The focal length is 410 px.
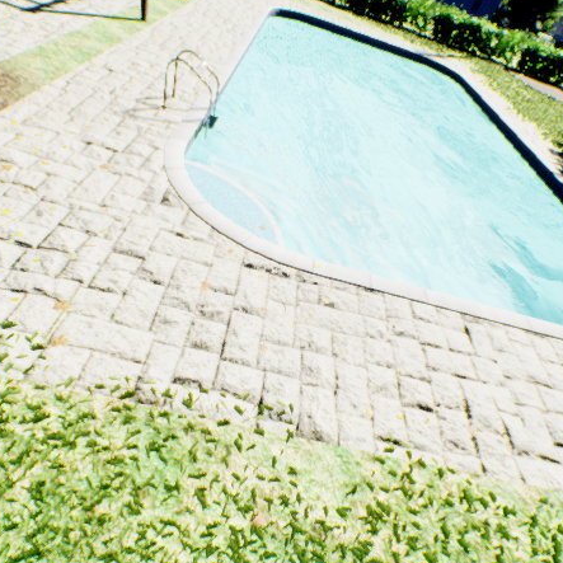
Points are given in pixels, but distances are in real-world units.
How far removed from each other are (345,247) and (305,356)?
454cm

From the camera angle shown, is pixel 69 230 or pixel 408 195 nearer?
pixel 69 230

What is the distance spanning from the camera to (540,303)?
35.0 feet

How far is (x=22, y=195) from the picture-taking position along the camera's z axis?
5048 mm

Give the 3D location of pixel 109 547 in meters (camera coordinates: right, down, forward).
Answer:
(-1.15, 1.78, 2.73)

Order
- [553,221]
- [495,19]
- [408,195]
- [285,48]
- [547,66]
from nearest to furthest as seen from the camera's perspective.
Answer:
1. [553,221]
2. [408,195]
3. [285,48]
4. [547,66]
5. [495,19]

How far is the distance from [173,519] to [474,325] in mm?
4497

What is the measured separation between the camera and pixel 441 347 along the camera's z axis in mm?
5073

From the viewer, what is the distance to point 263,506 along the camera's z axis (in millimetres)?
3164

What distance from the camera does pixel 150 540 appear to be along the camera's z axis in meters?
2.73

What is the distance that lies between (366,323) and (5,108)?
20.9ft

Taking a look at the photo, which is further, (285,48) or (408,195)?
(285,48)

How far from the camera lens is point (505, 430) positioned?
4366 millimetres

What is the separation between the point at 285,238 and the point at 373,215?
6015 millimetres

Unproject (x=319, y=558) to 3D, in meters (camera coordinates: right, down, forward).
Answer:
(0.28, 2.04, 2.96)

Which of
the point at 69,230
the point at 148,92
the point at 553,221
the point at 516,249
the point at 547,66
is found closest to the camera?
the point at 69,230

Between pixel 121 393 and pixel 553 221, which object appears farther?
pixel 553 221

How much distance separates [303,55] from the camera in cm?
2167

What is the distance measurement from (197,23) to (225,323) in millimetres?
12762

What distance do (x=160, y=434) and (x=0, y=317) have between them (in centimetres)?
187

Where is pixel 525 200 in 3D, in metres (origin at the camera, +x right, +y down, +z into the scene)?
(7.87, -2.61, 12.97)

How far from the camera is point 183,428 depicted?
11.3 feet

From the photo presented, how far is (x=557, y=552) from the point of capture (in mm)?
3444
